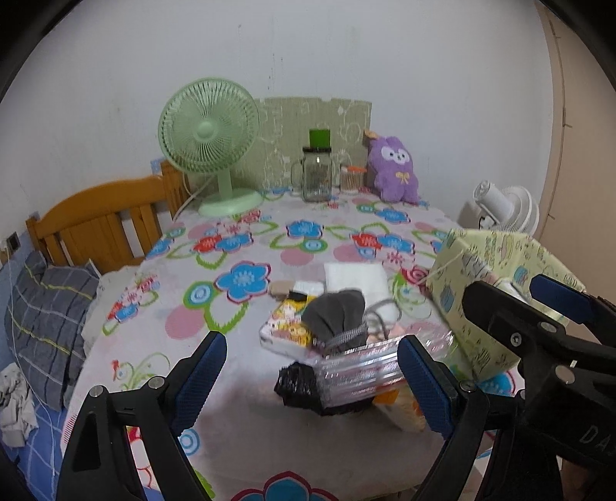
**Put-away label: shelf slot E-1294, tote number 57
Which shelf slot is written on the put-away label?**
The label gives shelf slot E-1294.

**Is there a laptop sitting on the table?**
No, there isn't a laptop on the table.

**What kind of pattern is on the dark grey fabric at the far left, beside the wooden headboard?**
It has a checked pattern made of thin, pale lines.

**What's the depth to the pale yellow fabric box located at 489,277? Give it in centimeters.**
17.7

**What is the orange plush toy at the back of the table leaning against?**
The plush toy is purple, and it's by the wall.

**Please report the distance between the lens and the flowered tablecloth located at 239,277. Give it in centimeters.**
33.5

